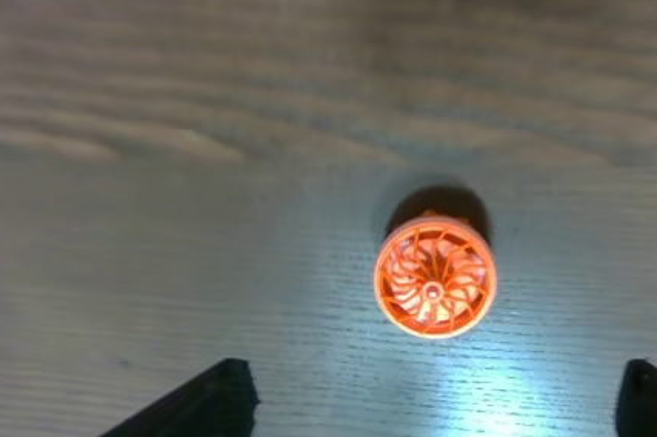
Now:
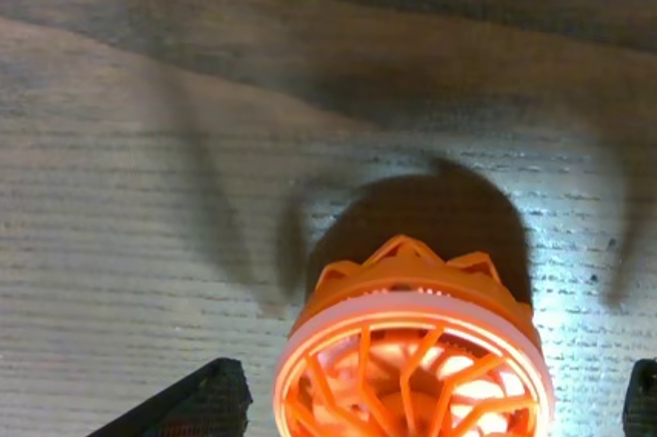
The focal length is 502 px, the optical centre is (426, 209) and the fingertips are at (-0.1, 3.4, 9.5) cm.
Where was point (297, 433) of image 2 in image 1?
[383, 291]
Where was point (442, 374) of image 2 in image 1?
[447, 253]
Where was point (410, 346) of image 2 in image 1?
[435, 241]
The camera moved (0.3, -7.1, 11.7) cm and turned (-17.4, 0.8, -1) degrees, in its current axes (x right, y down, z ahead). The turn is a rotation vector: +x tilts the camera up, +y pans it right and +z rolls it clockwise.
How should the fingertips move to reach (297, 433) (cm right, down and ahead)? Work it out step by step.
In image 1: (383, 291)
Lens distortion: small
With the camera's turn undone = (383, 291) rotated by (17.4, -0.8, 1) degrees = (376, 137)
Parallax in y = 137 - 433 = -296 px
Pixels from centre = 137 - 209 = -72 px
Depth = (focal length × move down - pixels from centre × move ahead) / parallax = (502 × (-7.1) - (-72) × 11.7) / (-296) = (-3564.2 - (-842.4)) / (-296) = -2721.8 / (-296) = 9.2 cm
Right of the camera = (x - centre x) × depth / focal length = (297 - 426) × 9.2 / 502 = -2.4 cm
Down from the camera = (y - centre y) × depth / focal length = (433 - 209) × 9.2 / 502 = 4.1 cm
From the fingertips = (right, down, depth) - fingertips = (-2.4, 4.1, 9.2) - (-0.1, 3.4, 9.5) = (-2.3, 0.7, -0.3) cm
If I closed now, would that point be between the fingertips? maybe
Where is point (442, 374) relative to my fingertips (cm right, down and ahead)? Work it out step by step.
In image 1: (447, 253)
Lens distortion: small
With the camera's turn undone = (447, 253) rotated by (17.4, -0.8, 1) degrees = (441, 99)
Parallax in y = 99 - 374 = -275 px
Pixels from centre = 99 - 209 = -110 px
Depth = (focal length × move down - pixels from centre × move ahead) / parallax = (502 × (-7.1) - (-110) × 11.7) / (-275) = (-3564.2 - (-1287)) / (-275) = -2277.2 / (-275) = 8.3 cm
Right of the camera = (x - centre x) × depth / focal length = (442 - 426) × 8.3 / 502 = 0.3 cm
Down from the camera = (y - centre y) × depth / focal length = (374 - 209) × 8.3 / 502 = 2.7 cm
From the fingertips = (right, down, depth) - fingertips = (0.3, 2.7, 8.3) - (-0.1, 3.4, 9.5) = (0.4, -0.7, -1.2) cm
If I closed now, would that point be between the fingertips? maybe
